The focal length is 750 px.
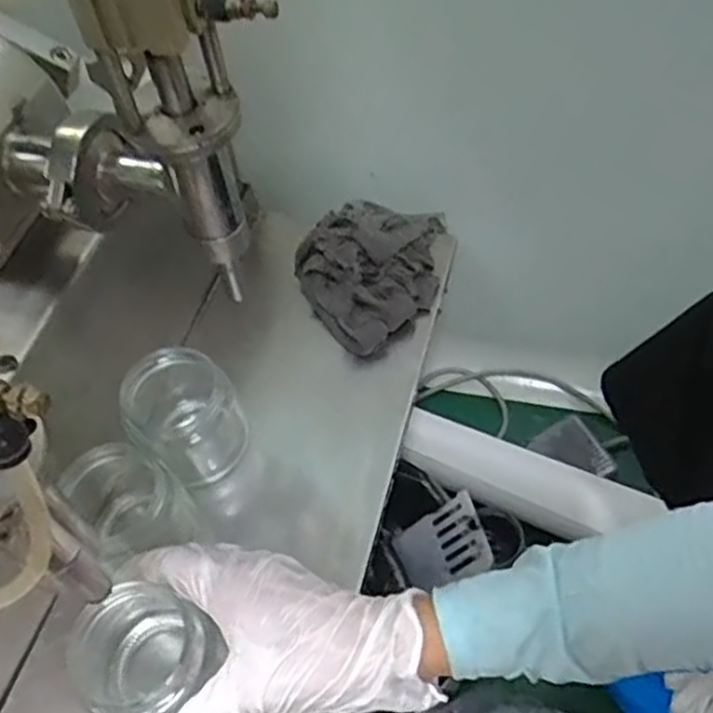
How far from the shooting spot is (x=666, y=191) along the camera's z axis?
0.567 metres

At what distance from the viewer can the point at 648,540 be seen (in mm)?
326

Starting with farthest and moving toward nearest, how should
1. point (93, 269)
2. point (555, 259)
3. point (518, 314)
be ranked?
point (518, 314) → point (555, 259) → point (93, 269)

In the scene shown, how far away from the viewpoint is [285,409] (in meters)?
0.660

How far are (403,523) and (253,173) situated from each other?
37.8 cm

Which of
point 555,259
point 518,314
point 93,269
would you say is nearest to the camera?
point 93,269

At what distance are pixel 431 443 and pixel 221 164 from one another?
0.460 meters

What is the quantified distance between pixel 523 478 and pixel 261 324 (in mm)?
287

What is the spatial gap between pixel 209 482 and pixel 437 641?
0.206 m

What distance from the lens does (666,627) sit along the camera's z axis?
31.4 cm

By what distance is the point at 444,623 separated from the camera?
32.9 centimetres

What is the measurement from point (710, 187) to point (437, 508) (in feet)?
1.172

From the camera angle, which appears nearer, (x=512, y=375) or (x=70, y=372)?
(x=70, y=372)

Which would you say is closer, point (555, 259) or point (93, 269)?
point (93, 269)

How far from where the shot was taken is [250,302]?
618mm

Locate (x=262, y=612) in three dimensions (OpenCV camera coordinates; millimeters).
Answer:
(-43, 118, 344)

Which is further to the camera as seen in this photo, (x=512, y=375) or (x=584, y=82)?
(x=512, y=375)

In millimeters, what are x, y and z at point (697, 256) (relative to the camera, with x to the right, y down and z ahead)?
(287, -84, 631)

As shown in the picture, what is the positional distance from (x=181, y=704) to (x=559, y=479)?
44.2 centimetres

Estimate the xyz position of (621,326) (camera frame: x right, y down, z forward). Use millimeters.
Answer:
(265, -30, 750)

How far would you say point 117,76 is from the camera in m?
0.287

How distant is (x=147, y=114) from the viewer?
1.014 ft

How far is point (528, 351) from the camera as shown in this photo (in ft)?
2.694
